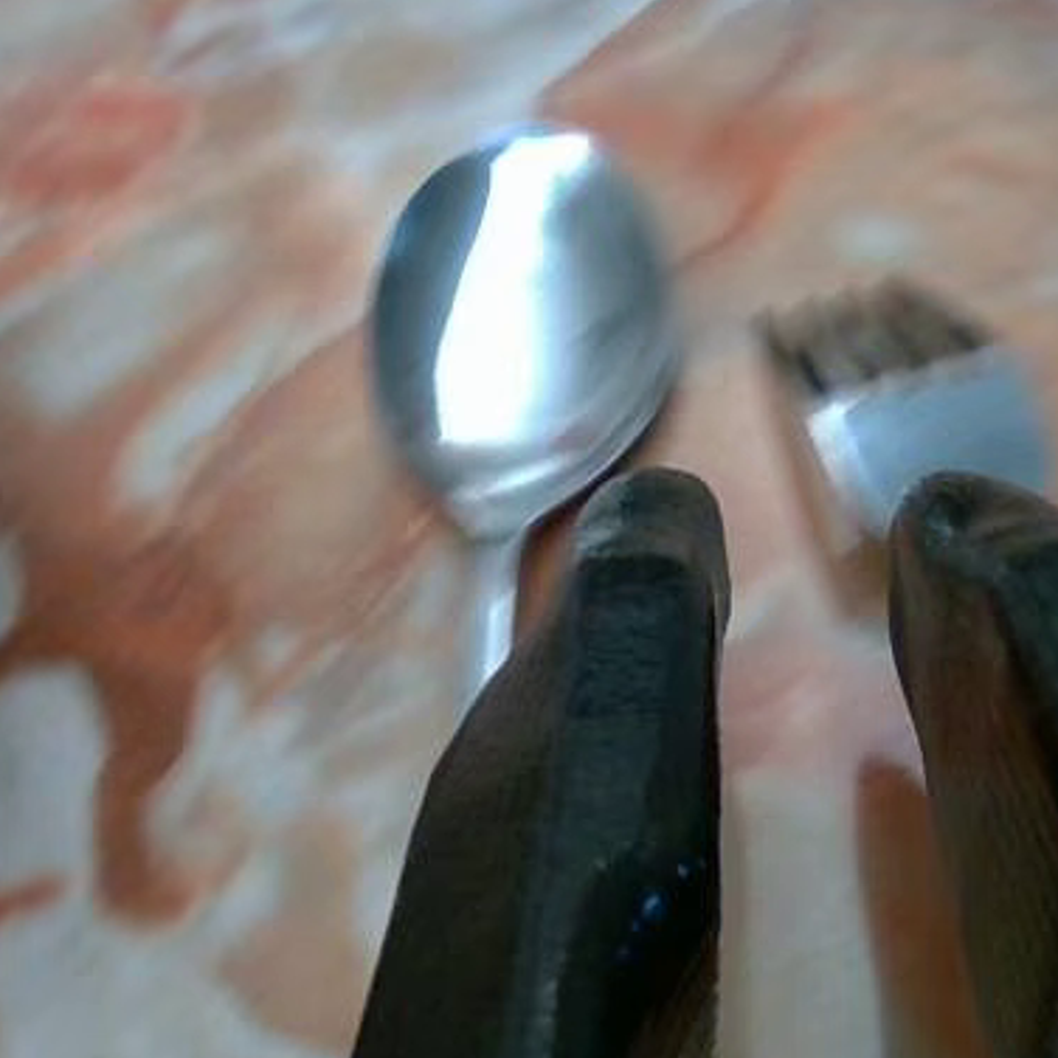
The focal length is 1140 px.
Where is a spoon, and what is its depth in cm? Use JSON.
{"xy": [519, 305], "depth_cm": 13.3}
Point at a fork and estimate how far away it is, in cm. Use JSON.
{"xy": [913, 406], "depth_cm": 13.1}
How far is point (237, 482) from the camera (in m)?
0.152
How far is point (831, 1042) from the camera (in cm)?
9.8
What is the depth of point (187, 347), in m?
0.170
